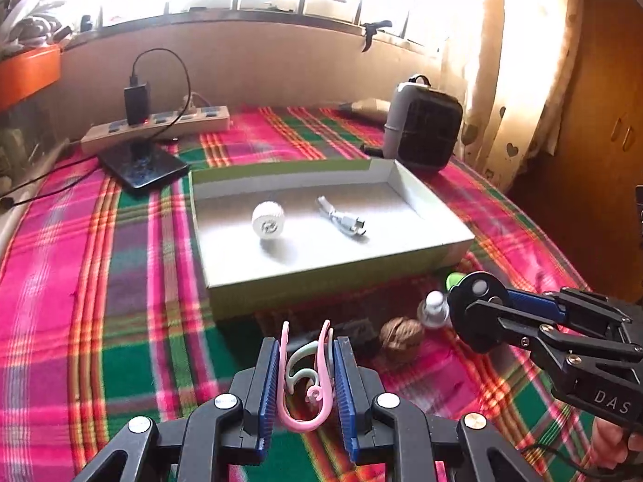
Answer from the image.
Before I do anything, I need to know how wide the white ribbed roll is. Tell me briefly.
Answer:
Maybe 2.7 cm.
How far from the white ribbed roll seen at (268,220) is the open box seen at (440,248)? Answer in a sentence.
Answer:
It's about 14.6 cm.
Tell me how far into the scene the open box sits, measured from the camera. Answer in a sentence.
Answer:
I'd say 22.3 cm.
